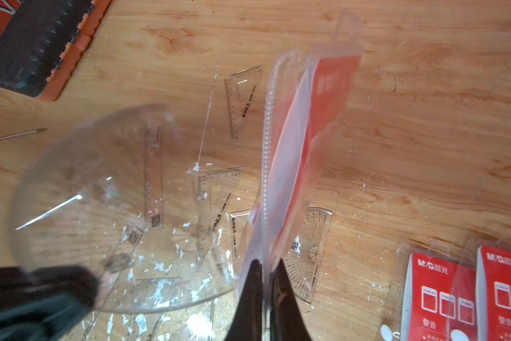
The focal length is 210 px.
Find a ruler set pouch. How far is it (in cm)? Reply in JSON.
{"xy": [422, 314], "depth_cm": 20.0}
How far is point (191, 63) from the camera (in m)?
0.374
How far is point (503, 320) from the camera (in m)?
0.184
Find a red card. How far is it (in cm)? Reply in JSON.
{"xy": [442, 307], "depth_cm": 20.0}
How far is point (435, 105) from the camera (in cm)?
26.6
